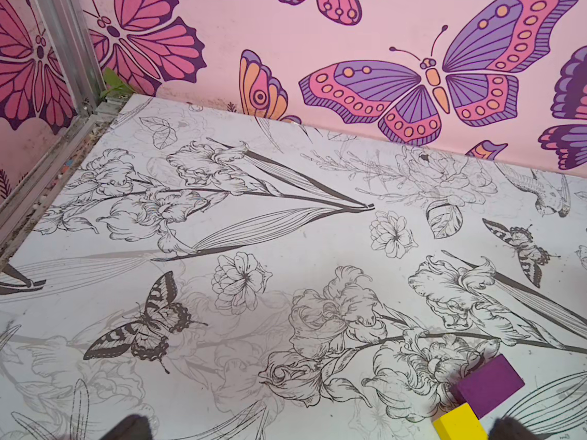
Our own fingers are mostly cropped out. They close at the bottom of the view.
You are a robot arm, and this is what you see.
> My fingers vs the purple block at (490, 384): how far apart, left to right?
143 mm to the right
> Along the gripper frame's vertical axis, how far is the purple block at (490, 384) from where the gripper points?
148 mm down
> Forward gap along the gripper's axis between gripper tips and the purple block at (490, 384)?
149 mm
